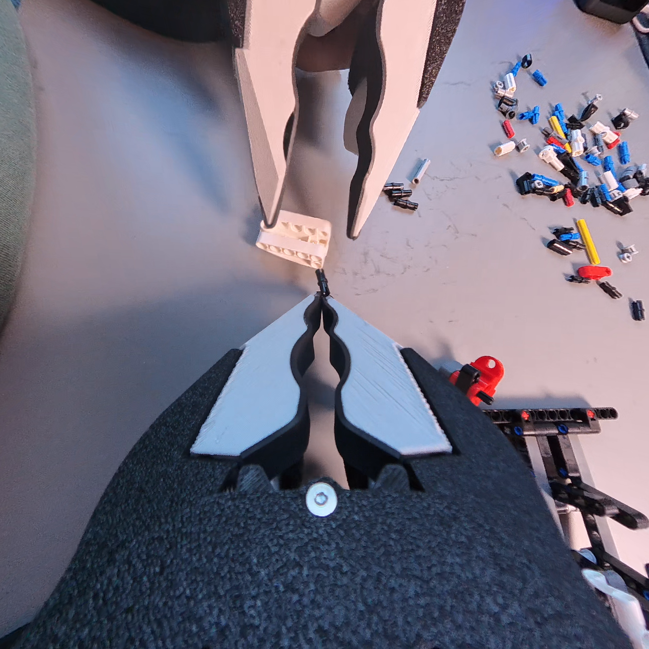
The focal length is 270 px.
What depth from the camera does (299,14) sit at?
0.10 metres

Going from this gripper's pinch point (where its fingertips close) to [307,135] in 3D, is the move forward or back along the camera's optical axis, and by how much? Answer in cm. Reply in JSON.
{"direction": "forward", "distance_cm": 3.8}

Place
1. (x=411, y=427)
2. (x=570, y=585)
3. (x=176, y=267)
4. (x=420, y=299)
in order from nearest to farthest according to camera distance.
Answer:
(x=570, y=585)
(x=411, y=427)
(x=176, y=267)
(x=420, y=299)

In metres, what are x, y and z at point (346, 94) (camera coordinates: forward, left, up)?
(0.207, -0.017, 0.175)

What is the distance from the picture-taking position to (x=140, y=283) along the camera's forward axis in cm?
14.4

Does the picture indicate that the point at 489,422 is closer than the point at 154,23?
Yes

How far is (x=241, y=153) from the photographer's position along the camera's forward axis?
0.575 ft

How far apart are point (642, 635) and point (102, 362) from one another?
243 millimetres

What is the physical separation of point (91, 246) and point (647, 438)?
0.37 m

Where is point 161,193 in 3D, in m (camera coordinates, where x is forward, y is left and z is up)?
(0.158, 0.094, 0.076)

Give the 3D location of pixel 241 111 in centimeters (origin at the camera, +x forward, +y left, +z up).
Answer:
(18.3, 5.6, 14.3)

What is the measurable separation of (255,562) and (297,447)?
1.18 inches

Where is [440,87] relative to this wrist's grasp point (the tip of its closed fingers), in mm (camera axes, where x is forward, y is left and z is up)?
(79, -98, 187)

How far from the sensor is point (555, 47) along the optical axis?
0.28 metres

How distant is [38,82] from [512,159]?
13.05 inches

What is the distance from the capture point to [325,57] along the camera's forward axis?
6.22 inches

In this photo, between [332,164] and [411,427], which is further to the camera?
[332,164]

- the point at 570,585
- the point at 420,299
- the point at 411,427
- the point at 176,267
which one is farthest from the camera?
the point at 420,299

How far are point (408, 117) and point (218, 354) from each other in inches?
5.88

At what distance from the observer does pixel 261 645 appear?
0.120 feet

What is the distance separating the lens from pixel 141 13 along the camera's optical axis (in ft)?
0.57

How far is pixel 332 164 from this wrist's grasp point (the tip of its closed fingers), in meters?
0.10

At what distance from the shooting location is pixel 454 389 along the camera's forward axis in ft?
0.26

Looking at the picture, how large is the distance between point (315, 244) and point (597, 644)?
0.506ft

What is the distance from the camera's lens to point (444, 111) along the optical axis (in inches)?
8.88

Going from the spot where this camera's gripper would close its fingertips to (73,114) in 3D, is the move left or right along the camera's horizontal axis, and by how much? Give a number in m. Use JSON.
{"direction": "left", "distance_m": 0.145}

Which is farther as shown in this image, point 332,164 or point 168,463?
point 332,164
